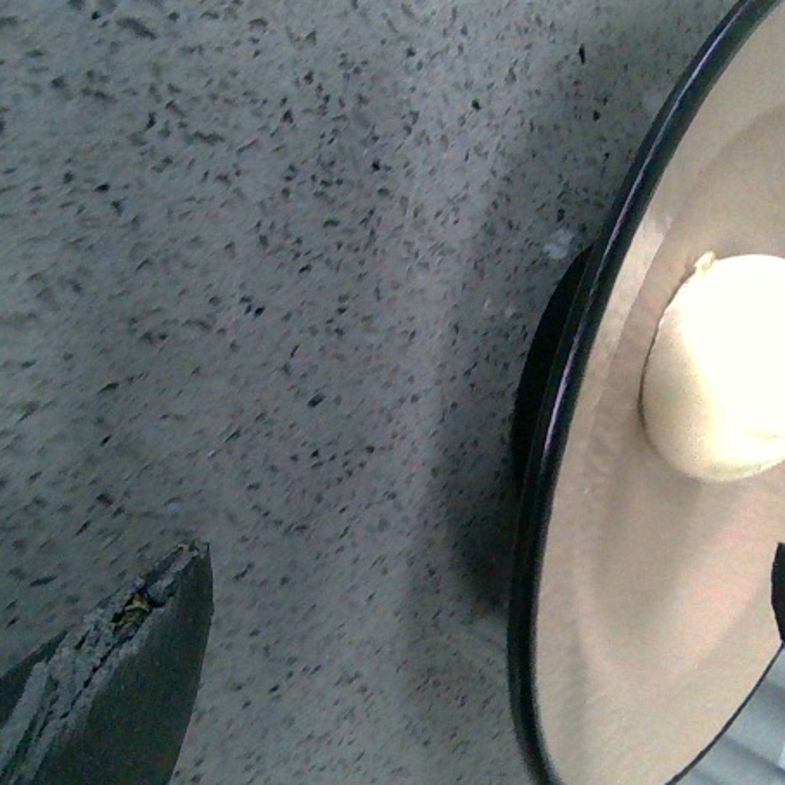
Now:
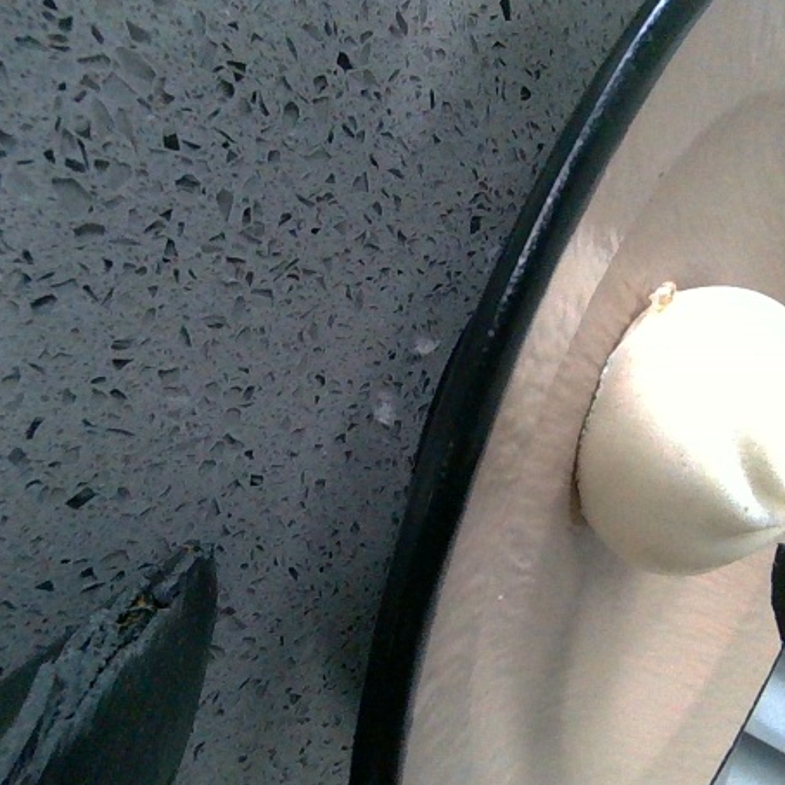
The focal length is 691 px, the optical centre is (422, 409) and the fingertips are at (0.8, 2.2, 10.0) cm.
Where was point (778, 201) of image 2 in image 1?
out of view
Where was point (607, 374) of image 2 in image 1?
[663, 324]
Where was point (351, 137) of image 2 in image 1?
[477, 156]
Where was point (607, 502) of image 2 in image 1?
[664, 424]
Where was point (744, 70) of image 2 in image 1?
[765, 90]
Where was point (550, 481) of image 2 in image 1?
[622, 404]
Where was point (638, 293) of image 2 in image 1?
[686, 261]
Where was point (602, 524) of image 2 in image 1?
[661, 440]
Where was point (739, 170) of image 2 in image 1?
[764, 164]
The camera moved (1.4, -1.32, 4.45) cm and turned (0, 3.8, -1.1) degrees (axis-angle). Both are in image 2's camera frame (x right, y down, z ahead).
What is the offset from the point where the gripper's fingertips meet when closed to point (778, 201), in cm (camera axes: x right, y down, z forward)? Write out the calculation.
In image 1: out of view, so can't triangulate
Estimated depth ≈ 15.8 cm
Right of the camera = (x - centre x) × depth / focal length = (778 - 422) × 15.8 / 691 = 8.1 cm
Down from the camera = (y - centre y) × depth / focal length = (201 - 409) × 15.8 / 691 = -4.8 cm
Offset = (right, down, depth) - fingertips = (8.1, -4.8, 15.8) - (0.8, 2.2, 10.0) = (7.3, -7.0, 5.8) cm
If I closed now, would that point be between the fingertips? no
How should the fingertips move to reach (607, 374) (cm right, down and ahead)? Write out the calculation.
In image 1: (663, 324)
Lens distortion: small
Corrected for the turn = (663, 324) rotated by (0, -3.8, 1.1) degrees = (614, 330)
Parallax in y = 330 - 374 = -44 px
Pixels from centre = 330 - 409 = -79 px
Depth = (focal length × move down - pixels from centre × move ahead) / parallax = (691 × (-1.32) - (-79) × 4.45) / (-44) = (-912.12 - (-351.55)) / (-44) = -560.57 / (-44) = 12.7 cm
Right of the camera = (x - centre x) × depth / focal length = (607 - 422) × 12.7 / 691 = 3.4 cm
Down from the camera = (y - centre y) × depth / focal length = (374 - 409) × 12.7 / 691 = -0.6 cm
Offset = (right, down, depth) - fingertips = (3.4, -0.6, 12.7) - (0.8, 2.2, 10.0) = (2.6, -2.8, 2.7) cm
If I closed now, would that point be between the fingertips? no
